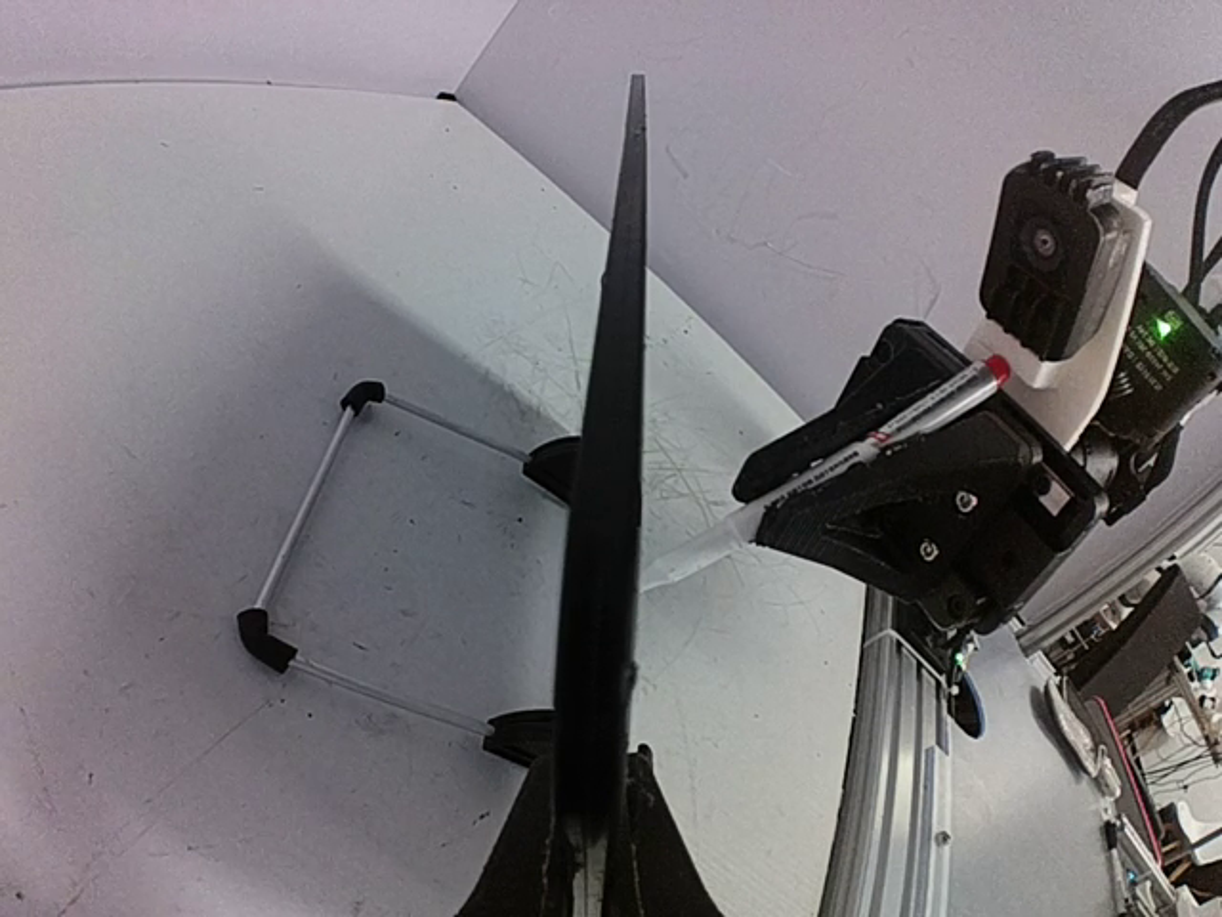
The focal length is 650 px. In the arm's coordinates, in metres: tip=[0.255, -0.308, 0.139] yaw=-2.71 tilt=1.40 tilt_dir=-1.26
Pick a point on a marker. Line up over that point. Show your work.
Marker: at (974, 383)
Going straight down, the gripper lands at: (341, 893)
Offset right in the image: about 0.085 m
Offset up in the image: about 0.103 m
Image right, in the arm's axes = (cos(yaw), sin(yaw)) = (cos(-2.71), sin(-2.71)) = (-0.908, -0.418)
Image up, in the arm's axes = (-sin(yaw), cos(yaw)) = (0.418, -0.908)
Move = offset right * image right + offset up * image up = 0.085 * (-0.908, -0.418) + 0.103 * (0.418, -0.908) = (-0.034, -0.129) m
Target = tip + move = (0.255, -0.308) + (-0.034, -0.129) = (0.221, -0.437) m
Distance to move = sqrt((-0.034)^2 + (-0.129)^2) = 0.133 m
Lined up to begin with (within 0.02 m)? 0.133 >= 0.02, so no
